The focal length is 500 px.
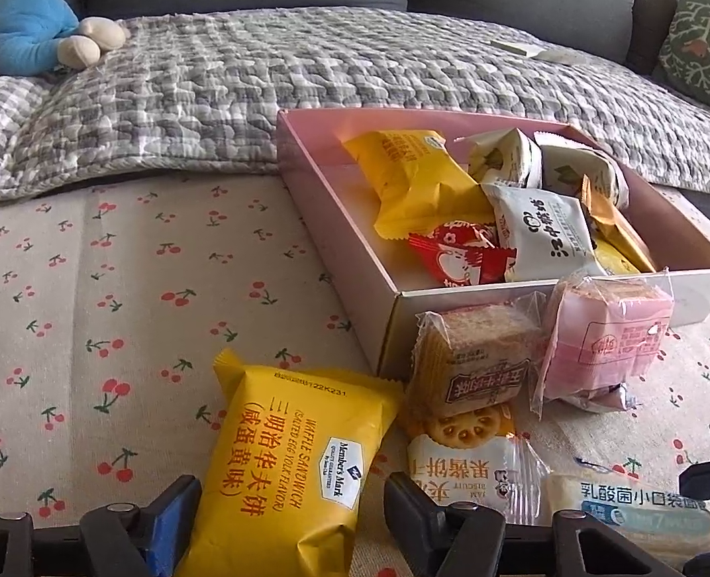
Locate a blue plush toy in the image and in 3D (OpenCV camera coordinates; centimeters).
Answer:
[12, 14], at (-39.6, -36.2, 43.1)

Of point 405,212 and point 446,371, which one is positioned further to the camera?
point 405,212

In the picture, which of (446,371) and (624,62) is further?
(624,62)

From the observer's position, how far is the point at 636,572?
64 millimetres

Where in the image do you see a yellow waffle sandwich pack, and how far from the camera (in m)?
[291, 491], 0.116 m

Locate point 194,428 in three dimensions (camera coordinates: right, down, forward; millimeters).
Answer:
(-61, 53, 177)

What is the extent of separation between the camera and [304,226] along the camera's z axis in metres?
0.295

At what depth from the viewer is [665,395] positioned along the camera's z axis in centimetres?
21.5

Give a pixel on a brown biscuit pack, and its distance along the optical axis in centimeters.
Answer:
(476, 365), 16.7 centimeters

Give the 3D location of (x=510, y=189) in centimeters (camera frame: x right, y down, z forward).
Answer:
(8.3, -5.4, 25.2)

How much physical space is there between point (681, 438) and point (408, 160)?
0.661 ft

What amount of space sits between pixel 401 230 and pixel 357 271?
53 mm

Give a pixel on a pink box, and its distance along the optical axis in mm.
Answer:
[369, 291], 196 mm

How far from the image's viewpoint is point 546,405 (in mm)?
199

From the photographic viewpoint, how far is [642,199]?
324mm

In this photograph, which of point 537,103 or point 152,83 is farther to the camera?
point 537,103

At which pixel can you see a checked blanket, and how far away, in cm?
[231,80], 35.5 cm

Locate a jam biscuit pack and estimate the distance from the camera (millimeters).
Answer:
(476, 458), 169 millimeters

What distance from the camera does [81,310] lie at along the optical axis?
218mm

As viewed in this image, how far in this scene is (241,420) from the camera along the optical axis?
136 mm

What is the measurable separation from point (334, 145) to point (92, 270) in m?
0.181

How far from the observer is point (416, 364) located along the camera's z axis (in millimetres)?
172

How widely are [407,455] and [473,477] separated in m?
0.027
